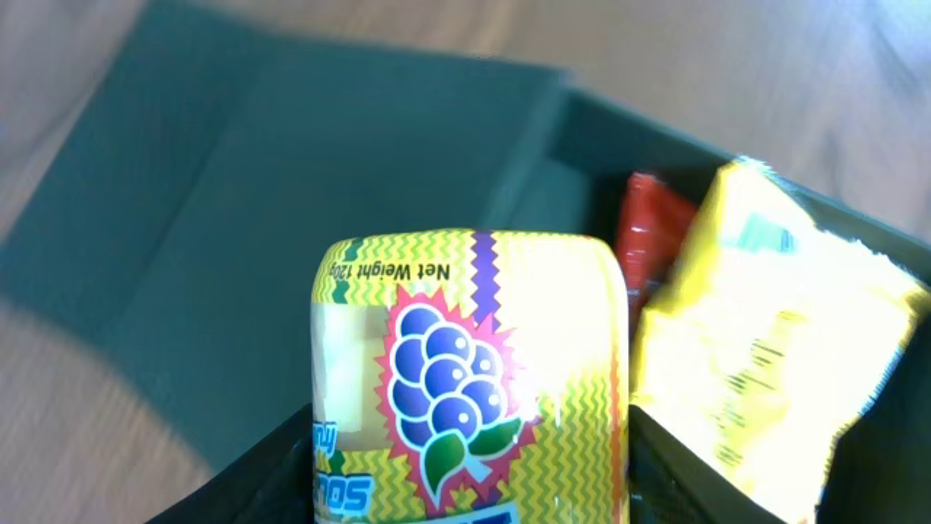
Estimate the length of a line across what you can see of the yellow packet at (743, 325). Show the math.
Real size ≈ 8.7 cm
Edges: (668, 285), (875, 397)
Size in the image = √((875 - 668)² + (397 - 285)²) = 235 px
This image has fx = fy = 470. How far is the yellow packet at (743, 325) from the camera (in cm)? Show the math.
Depth = focal length × real size / size in the image = 470 × 8.7 / 235 = 17.4 cm
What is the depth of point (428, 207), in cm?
18.1
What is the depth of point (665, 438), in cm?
7.6
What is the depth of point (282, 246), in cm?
20.8
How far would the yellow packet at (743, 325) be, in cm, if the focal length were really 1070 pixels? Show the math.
Depth = focal length × real size / size in the image = 1070 × 8.7 / 235 = 39.6 cm
